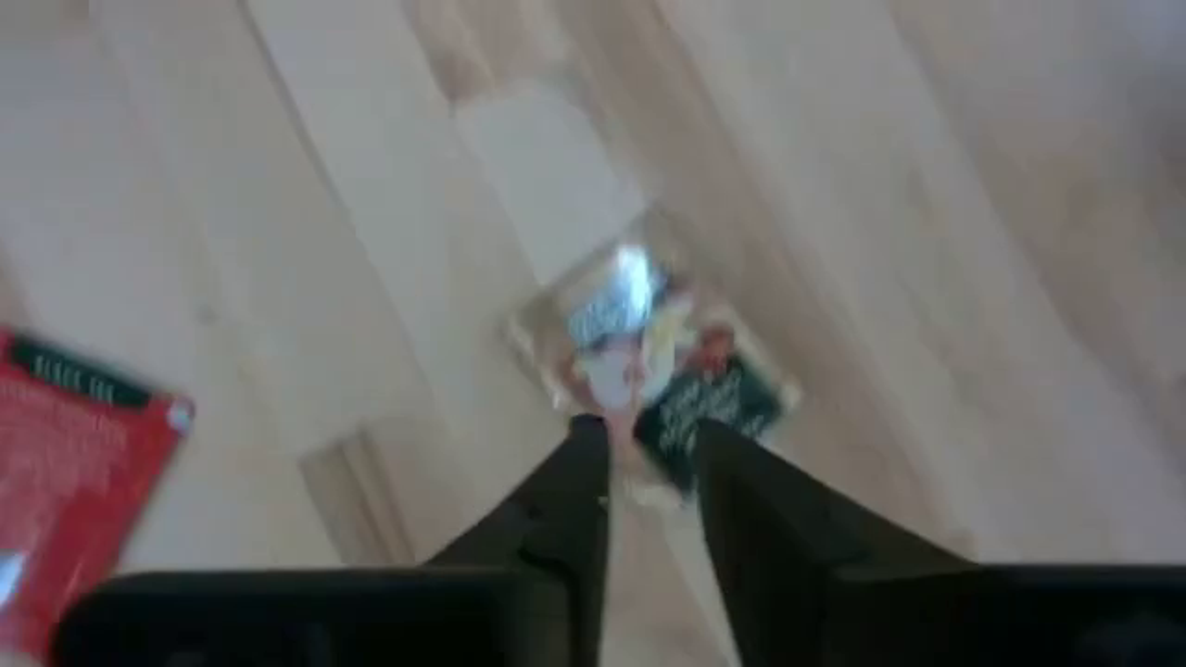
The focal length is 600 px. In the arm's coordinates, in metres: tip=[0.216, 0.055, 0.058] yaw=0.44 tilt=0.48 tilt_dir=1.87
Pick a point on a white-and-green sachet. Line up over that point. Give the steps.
White-and-green sachet: pixel (653, 371)
Where the gripper would land: (611, 424)
Gap right in the picture ≈ 0.012 m
Gap up in the picture ≈ 0.015 m
Picture right, in the arm's axes = (cos(yaw), sin(yaw)) = (cos(0.44), sin(0.44)) = (0.905, 0.426)
Picture up, in the arm's axes = (-sin(yaw), cos(yaw)) = (-0.426, 0.905)
Move = gap right · picture right + gap up · picture up = 0.012 · (0.905, 0.426) + 0.015 · (-0.426, 0.905) = (0.004, 0.019) m
New position = tip + move = (0.216, 0.055) + (0.004, 0.019) = (0.220, 0.074) m
Length of the move = √(0.004² + 0.019²) = 0.019 m
Lined up already (within 0.02 m)? 0.019 < 0.02, so yes
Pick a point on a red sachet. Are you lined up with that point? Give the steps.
Red sachet: pixel (75, 462)
Where the gripper would land: (611, 424)
Gap right in the picture ≈ -0.151 m
Gap up in the picture ≈ -0.012 m
Picture right, in the arm's axes = (cos(yaw), sin(yaw)) = (cos(0.44), sin(0.44)) = (0.905, 0.426)
Picture up, in the arm's axes = (-sin(yaw), cos(yaw)) = (-0.426, 0.905)
Move = gap right · picture right + gap up · picture up = -0.151 · (0.905, 0.426) + (-0.012) · (-0.426, 0.905) = (-0.132, -0.075) m
New position = tip + move = (0.216, 0.055) + (-0.132, -0.075) = (0.084, -0.020) m
Length of the move = √((-0.132)² + (-0.075)²) = 0.152 m
Lined up (within 0.02 m)? 0.152 ≥ 0.02, so no
